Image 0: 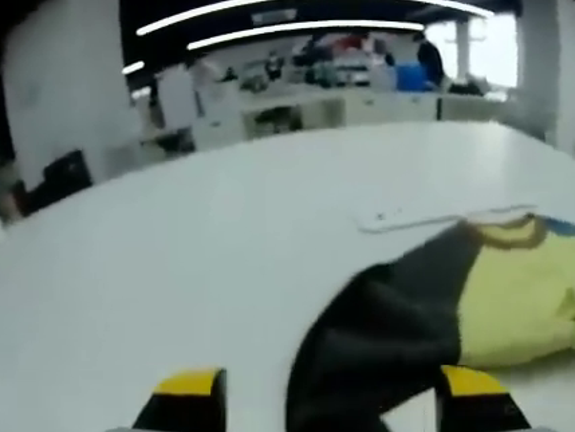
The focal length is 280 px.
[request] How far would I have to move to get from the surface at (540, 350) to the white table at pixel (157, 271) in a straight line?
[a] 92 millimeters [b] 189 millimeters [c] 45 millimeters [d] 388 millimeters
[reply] d
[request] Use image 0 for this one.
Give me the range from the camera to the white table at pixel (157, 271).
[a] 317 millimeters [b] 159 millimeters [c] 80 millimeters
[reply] a
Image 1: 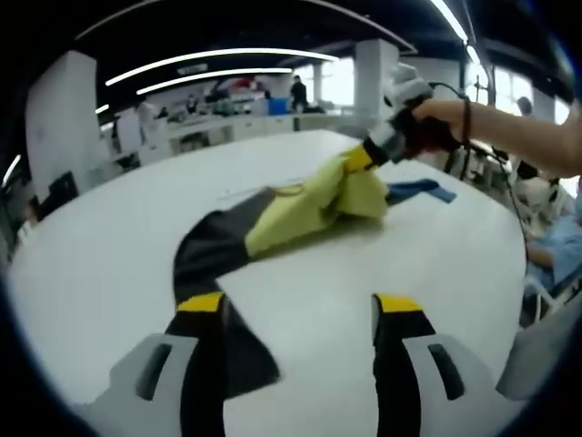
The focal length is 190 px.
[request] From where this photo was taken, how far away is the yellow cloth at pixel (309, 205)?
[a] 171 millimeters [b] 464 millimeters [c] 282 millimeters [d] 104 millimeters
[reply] c
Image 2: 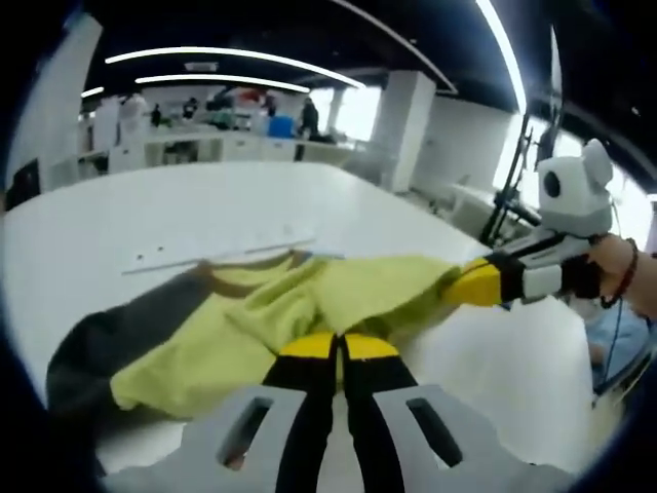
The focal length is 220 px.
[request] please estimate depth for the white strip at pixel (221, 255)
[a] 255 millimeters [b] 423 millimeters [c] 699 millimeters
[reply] a
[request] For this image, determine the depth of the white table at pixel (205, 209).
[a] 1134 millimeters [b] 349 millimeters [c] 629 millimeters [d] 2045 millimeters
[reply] b
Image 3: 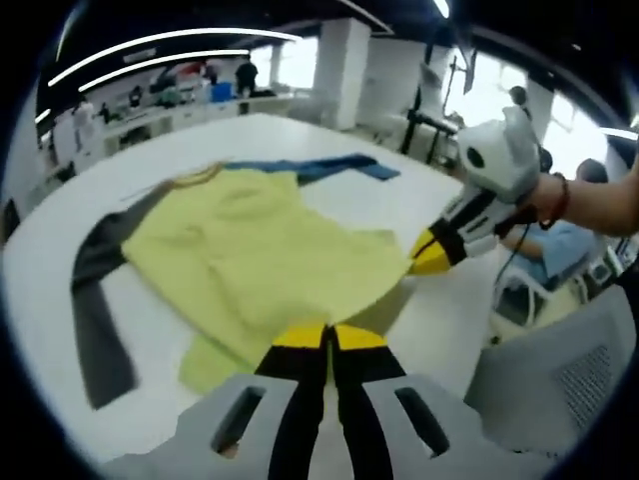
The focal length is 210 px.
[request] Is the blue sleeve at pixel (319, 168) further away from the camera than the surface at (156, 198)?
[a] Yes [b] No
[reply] a
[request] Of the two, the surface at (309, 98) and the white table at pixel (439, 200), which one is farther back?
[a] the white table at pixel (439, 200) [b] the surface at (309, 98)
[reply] b
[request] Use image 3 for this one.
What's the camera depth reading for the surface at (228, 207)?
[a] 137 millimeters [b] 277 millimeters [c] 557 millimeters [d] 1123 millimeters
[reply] b
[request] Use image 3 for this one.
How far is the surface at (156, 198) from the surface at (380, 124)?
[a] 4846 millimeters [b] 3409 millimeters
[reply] a
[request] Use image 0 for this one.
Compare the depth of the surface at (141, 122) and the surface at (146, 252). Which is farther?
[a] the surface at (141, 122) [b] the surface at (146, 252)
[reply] a
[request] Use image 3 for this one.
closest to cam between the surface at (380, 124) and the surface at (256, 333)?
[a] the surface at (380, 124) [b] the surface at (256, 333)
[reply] b
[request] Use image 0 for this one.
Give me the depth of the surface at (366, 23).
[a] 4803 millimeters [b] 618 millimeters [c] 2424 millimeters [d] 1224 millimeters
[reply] a
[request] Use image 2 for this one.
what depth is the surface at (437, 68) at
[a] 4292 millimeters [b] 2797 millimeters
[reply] b
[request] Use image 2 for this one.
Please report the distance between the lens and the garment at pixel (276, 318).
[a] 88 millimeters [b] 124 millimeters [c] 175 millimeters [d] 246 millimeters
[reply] c
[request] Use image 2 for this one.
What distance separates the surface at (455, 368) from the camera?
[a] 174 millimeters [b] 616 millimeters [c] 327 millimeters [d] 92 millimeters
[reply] a
